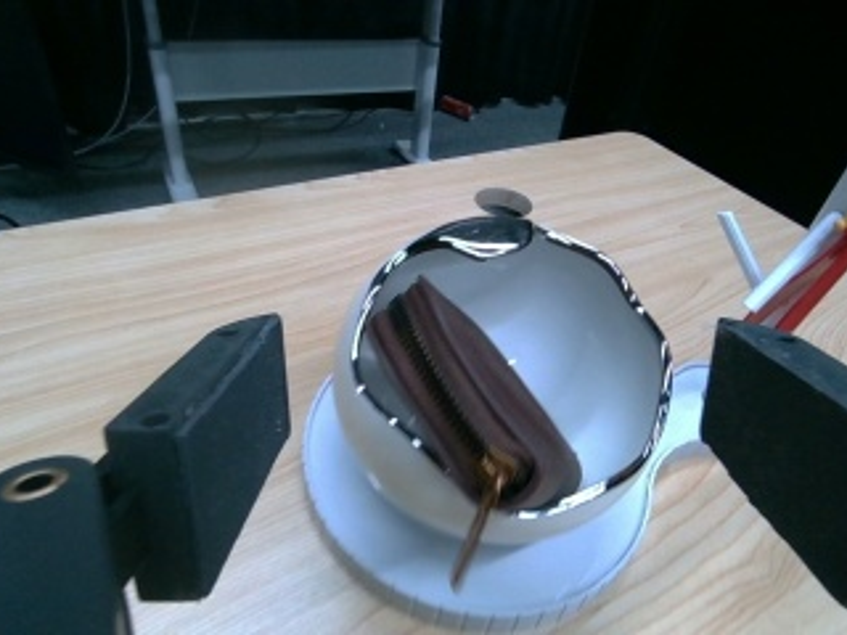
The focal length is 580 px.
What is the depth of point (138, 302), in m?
0.343
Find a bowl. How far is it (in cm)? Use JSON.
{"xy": [543, 289], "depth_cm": 26.9}
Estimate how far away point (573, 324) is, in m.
0.268
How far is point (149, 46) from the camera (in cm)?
137.8
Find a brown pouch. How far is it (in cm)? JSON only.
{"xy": [488, 429], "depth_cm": 16.0}
